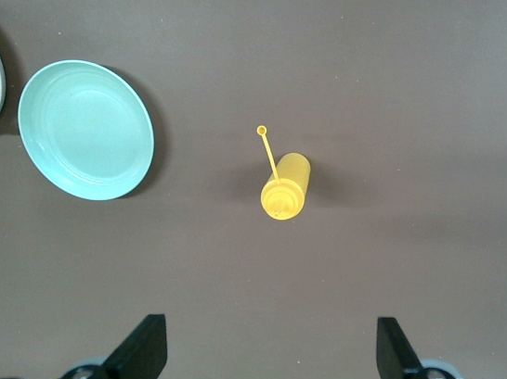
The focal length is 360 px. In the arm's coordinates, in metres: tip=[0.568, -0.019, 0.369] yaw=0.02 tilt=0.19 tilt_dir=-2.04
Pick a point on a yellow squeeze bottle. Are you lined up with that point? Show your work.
Yellow squeeze bottle: pixel (284, 190)
Where the gripper would land: (307, 181)
Error right in the image ≈ -0.021 m
Error up in the image ≈ 0.001 m
Image right, in the arm's axes = (cos(yaw), sin(yaw)) = (cos(0.02), sin(0.02)) = (1.000, 0.020)
Image up, in the arm's axes = (-sin(yaw), cos(yaw)) = (-0.020, 1.000)
Move = error right × image right + error up × image up = -0.021 × (1.000, 0.020) + 0.001 × (-0.020, 1.000) = (-0.021, 0.001) m
Target = tip + move = (0.568, -0.019) + (-0.021, 0.001) = (0.547, -0.018) m
Distance to move = √((-0.021)² + 0.001²) = 0.021 m
Lined up (within 0.02 m)? 0.021 ≥ 0.02, so no
